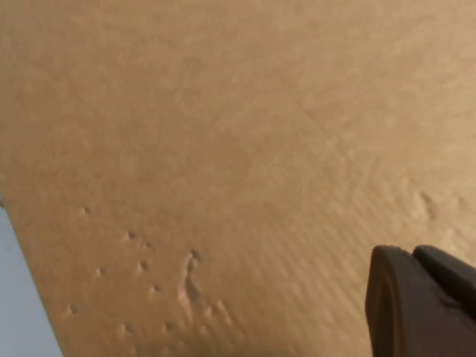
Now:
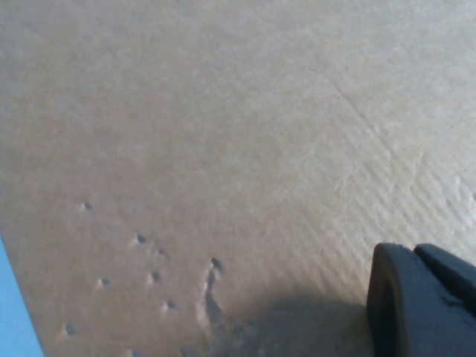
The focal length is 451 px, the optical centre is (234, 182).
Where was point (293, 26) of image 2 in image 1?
[262, 54]
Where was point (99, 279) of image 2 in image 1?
[97, 269]
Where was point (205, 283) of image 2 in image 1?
[185, 270]
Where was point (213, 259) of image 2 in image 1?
[192, 250]
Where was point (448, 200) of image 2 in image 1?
[396, 197]
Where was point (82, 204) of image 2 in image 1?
[82, 208]
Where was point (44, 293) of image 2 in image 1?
[53, 281]
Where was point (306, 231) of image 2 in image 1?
[271, 226]
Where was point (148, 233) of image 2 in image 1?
[137, 231]
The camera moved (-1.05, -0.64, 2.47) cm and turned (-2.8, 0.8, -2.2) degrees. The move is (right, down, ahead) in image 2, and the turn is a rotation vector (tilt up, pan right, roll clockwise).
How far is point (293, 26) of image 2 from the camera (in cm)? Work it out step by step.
Match in image 1: (262, 54)
Lens distortion: small
With the camera's turn undone = (262, 54) rotated by (2.8, -0.8, 2.2) degrees = (261, 31)
Parallax in x = 261 − 293 = -32 px
Pixels from centre = 261 − 234 = 27 px
Depth = (focal length × move right − pixels from centre × move ahead) ÷ parallax = (451 × (-1.05) − 27 × 2.47) ÷ (-32) = (-473.55 − 66.69) ÷ (-32) = -540.24 ÷ (-32) = 16.9 cm
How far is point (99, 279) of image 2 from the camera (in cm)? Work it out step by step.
Match in image 1: (97, 269)
Lens distortion: small
With the camera's turn undone = (97, 269) rotated by (2.8, -0.8, 2.2) degrees = (88, 241)
Parallax in y = 241 − 279 = -38 px
Pixels from centre = 241 − 182 = 59 px
Depth = (focal length × move down − pixels from centre × move ahead) ÷ parallax = (451 × (-0.64) − 59 × 2.47) ÷ (-38) = (-288.64 − 145.73) ÷ (-38) = -434.37 ÷ (-38) = 11.4 cm
